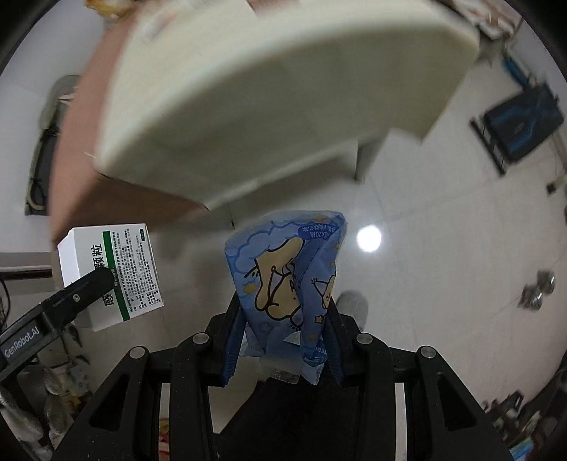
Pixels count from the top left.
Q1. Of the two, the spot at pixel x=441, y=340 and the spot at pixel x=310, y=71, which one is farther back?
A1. The spot at pixel x=441, y=340.

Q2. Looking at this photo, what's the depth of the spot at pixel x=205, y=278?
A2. 0.941 m.

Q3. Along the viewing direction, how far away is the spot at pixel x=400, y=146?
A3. 0.737 m.

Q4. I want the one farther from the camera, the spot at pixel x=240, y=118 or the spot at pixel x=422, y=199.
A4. The spot at pixel x=422, y=199.

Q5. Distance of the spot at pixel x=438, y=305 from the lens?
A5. 0.674 m.

